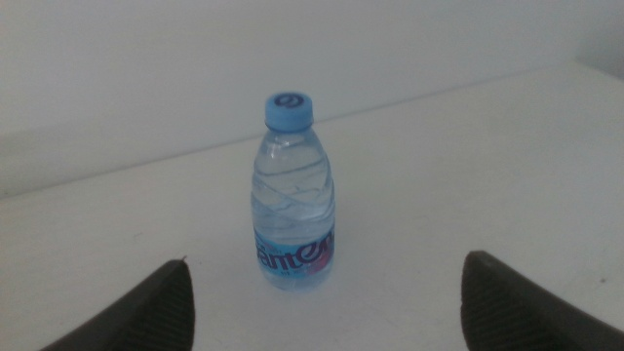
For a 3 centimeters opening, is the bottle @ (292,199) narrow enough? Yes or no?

No.

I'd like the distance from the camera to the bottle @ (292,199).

31.2 centimeters.

